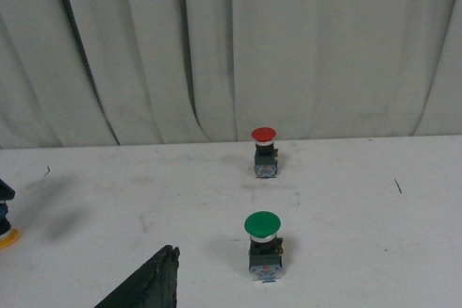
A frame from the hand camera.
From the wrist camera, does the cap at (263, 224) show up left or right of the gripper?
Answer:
left
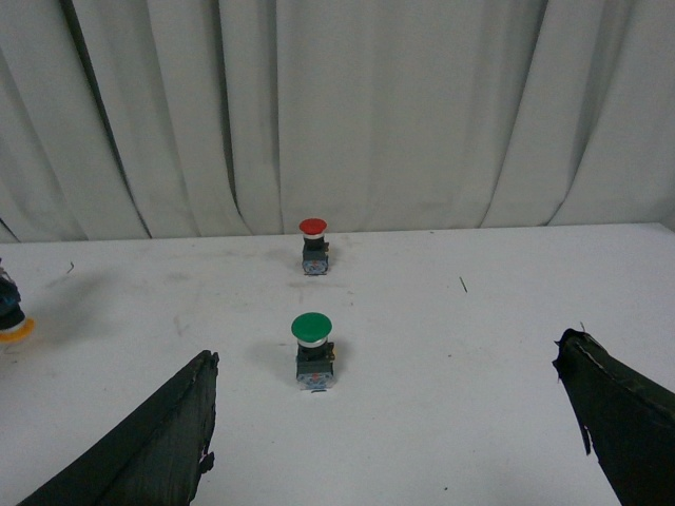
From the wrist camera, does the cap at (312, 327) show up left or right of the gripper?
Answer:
left
